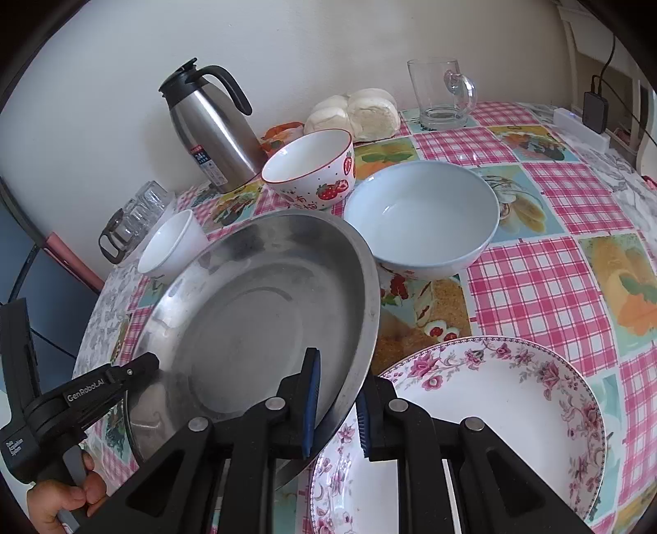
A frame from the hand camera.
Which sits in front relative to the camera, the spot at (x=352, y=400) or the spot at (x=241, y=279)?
The spot at (x=352, y=400), it seems.
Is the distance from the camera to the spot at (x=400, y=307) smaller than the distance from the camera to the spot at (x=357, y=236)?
no
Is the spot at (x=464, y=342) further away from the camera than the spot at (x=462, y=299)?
no
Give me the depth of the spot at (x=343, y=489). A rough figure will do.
That's 12 cm.
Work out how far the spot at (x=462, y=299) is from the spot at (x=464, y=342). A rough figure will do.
It comes to 5 cm.
